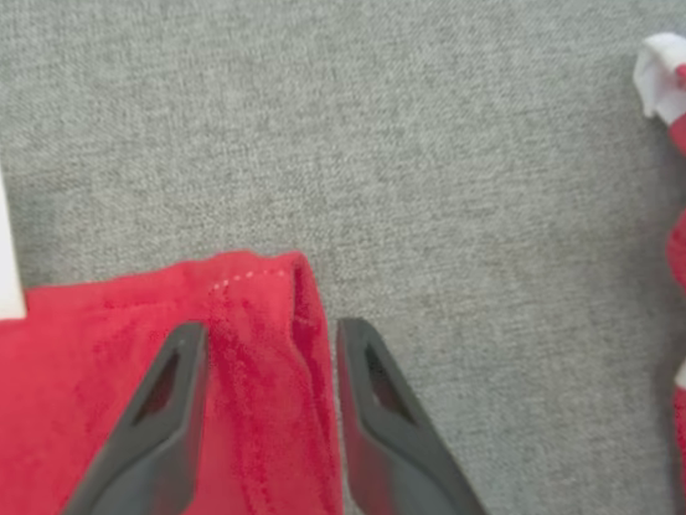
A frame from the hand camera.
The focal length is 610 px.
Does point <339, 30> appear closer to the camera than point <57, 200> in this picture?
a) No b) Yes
a
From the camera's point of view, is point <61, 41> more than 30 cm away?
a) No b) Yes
a
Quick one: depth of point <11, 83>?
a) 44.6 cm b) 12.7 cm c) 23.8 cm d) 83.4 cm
b
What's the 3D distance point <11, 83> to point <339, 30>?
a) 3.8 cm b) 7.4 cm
b
